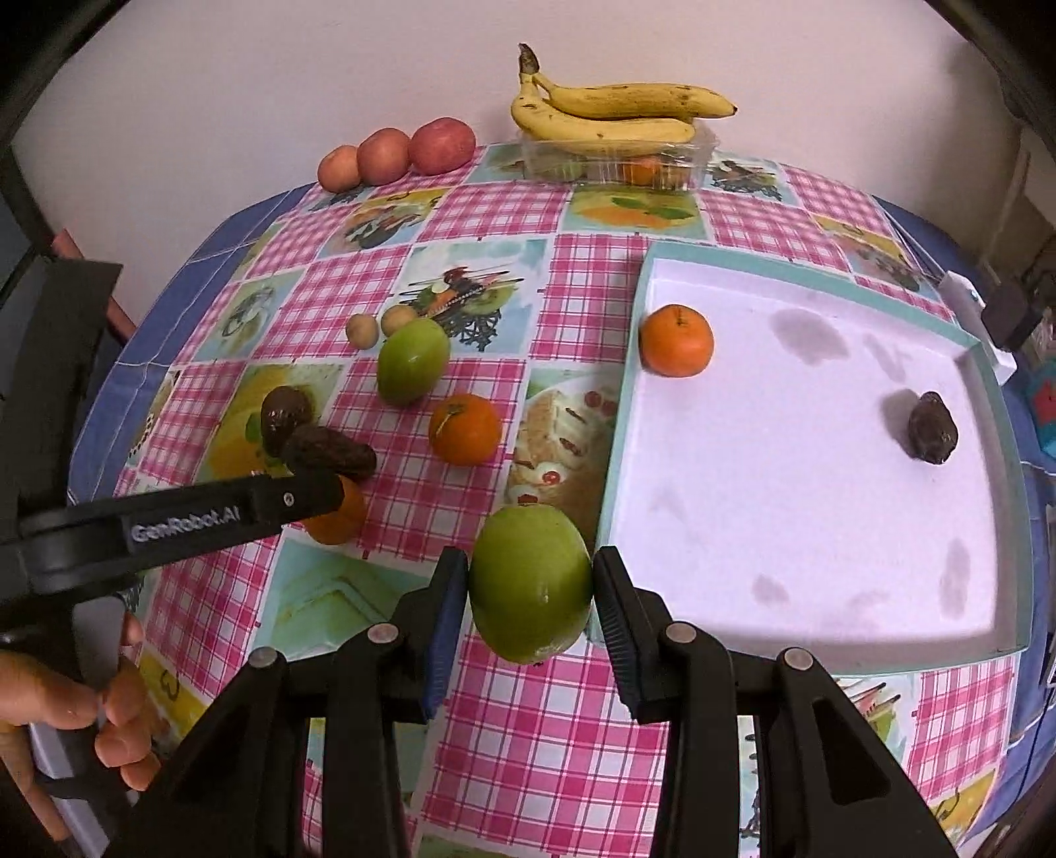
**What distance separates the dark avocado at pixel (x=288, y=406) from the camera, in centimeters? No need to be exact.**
21 centimeters.

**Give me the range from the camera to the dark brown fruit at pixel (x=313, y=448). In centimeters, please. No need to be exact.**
20 centimeters.

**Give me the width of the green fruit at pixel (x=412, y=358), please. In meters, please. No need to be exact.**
0.05 meters.

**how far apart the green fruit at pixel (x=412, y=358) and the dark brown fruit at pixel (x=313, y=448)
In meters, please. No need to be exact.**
0.07 meters.

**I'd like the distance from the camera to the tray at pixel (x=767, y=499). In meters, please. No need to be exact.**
0.17 meters.

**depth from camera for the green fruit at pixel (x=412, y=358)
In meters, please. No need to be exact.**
0.21 meters.

